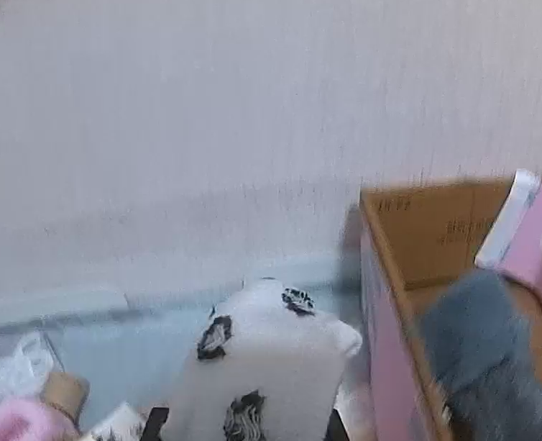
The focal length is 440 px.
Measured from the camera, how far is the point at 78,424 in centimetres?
26.4

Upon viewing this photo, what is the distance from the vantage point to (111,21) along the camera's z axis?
22.0 cm

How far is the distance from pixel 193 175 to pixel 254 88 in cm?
7.0

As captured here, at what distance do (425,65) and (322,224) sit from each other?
0.130 metres

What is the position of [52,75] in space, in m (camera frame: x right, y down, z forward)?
(-0.127, -0.093, 0.234)

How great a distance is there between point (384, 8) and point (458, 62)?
57mm

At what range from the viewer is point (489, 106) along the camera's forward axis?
0.843 feet

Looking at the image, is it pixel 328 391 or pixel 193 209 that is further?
pixel 193 209

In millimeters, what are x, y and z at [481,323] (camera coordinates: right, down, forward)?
(111, 49, 208)

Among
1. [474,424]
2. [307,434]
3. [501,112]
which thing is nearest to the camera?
[307,434]

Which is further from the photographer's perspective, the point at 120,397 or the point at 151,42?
the point at 120,397

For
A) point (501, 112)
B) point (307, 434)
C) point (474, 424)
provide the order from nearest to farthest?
point (307, 434) < point (474, 424) < point (501, 112)

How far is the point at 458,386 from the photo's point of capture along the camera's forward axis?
207 mm

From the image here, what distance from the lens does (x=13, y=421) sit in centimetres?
22.0

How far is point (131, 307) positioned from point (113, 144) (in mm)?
142

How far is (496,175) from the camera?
286mm

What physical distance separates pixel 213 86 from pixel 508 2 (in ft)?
0.614

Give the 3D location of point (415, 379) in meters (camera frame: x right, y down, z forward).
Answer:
(0.061, 0.063, 0.167)

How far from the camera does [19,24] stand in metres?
0.213

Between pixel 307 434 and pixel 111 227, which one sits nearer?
pixel 307 434

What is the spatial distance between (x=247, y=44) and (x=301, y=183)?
9.8 centimetres

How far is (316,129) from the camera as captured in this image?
0.267 m

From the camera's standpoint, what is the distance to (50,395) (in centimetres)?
25.8
